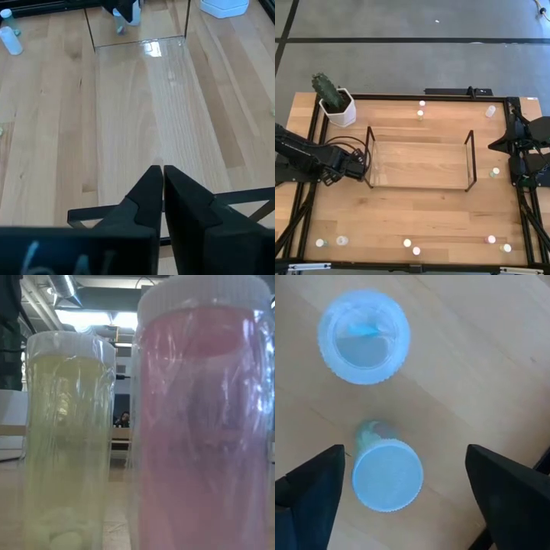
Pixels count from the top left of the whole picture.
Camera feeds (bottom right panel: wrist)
Euclidean distance, fingertips → the white-capped bottle at (388, 475) (centimeters)? Leave out the unit.
2.0
